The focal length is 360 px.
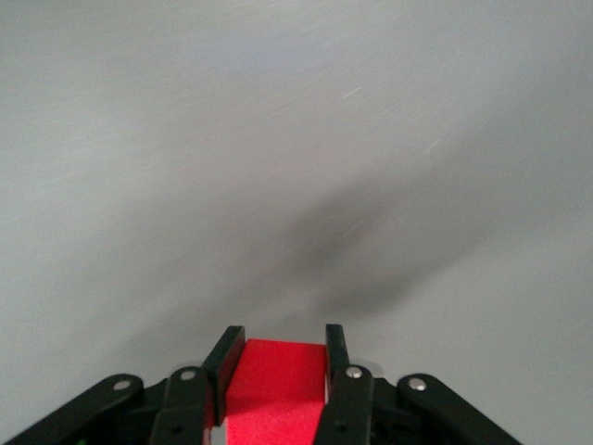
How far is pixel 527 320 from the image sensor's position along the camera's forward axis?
223 mm

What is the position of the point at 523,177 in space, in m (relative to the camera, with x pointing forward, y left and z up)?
(0.194, -0.122, 0.025)

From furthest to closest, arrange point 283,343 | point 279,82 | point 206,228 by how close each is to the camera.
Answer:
point 206,228 > point 279,82 > point 283,343

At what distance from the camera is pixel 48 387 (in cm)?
21.6

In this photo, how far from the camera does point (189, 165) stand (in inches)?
7.09

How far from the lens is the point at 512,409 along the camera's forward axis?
0.806ft

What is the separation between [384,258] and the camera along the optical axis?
203mm

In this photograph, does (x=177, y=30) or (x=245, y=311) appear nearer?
(x=177, y=30)

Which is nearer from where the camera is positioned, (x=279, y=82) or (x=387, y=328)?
(x=279, y=82)

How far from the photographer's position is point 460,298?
21.5 cm

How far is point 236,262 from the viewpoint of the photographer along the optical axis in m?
0.198

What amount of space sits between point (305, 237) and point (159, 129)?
0.301 feet

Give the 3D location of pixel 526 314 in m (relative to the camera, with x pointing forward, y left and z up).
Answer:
(0.222, -0.142, -0.057)

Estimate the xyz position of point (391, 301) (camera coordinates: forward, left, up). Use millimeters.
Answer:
(212, -55, -46)

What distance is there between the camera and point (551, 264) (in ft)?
0.695

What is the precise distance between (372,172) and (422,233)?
0.045m

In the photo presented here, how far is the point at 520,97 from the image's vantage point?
0.180m

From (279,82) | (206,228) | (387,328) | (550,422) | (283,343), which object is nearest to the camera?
(283,343)

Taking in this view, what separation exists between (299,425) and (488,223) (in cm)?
14.9

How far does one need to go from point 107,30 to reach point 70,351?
0.177 metres

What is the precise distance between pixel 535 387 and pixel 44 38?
345 millimetres

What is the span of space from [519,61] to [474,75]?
0.90 inches
